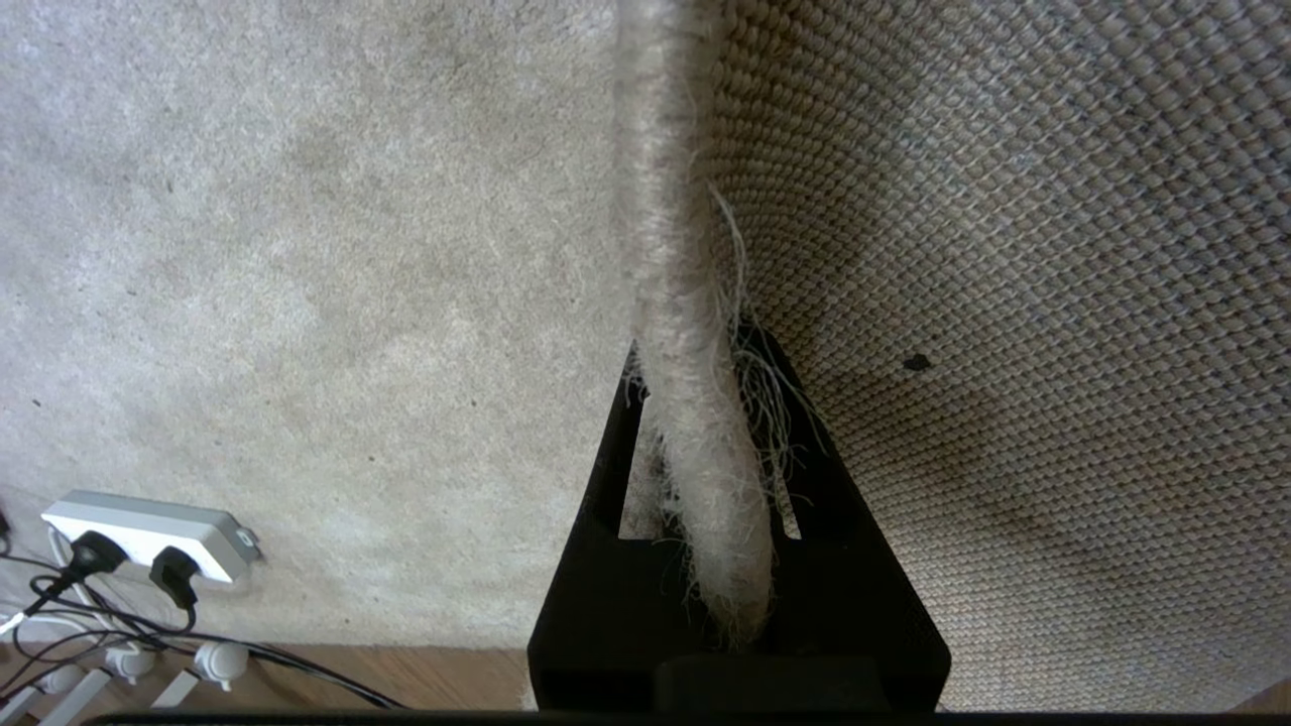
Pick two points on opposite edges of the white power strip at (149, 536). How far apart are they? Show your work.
True size ≈ 5.6 cm
Edge pixels: (144, 564), (157, 502)
Apparent size = √((157 − 144)² + (564 − 502)²) = 63 px
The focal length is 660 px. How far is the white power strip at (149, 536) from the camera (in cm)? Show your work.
Distance from the camera = focal length × true size / apparent size = 660 × 5.6 / 63 = 58.7 cm
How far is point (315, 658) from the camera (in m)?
0.707
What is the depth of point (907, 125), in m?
0.191
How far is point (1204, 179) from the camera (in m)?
0.152
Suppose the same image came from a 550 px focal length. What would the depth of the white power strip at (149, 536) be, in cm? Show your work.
Distance from the camera = focal length × true size / apparent size = 550 × 5.6 / 63 = 48.9 cm
